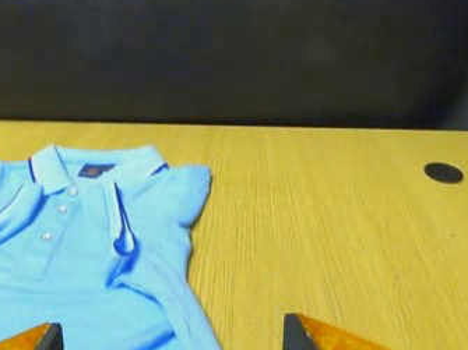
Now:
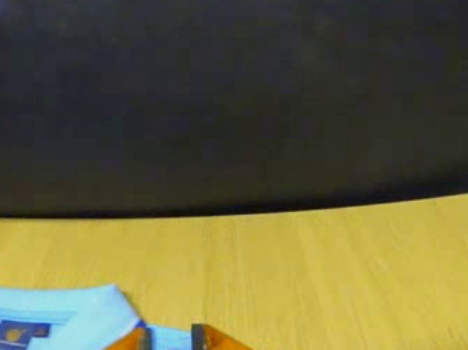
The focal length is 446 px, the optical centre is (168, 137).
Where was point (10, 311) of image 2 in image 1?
[90, 159]
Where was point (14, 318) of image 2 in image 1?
[92, 163]
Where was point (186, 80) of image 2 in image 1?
[202, 41]
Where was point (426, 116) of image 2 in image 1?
[349, 73]
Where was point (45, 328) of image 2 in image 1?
[111, 166]
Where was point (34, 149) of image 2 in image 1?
[109, 77]
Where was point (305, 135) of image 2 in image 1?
[269, 79]
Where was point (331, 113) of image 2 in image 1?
[286, 66]
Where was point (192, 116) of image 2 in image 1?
[204, 62]
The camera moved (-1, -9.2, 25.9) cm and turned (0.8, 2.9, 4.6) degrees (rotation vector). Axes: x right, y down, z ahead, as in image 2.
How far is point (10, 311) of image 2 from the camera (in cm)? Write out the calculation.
Same point in image 1: (90, 159)
Lens distortion: too large to triangulate
Estimated depth ≈ 28.3 cm
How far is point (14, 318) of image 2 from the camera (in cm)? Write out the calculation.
Same point in image 1: (92, 163)
Lens distortion: too large to triangulate
Estimated depth ≈ 27.8 cm
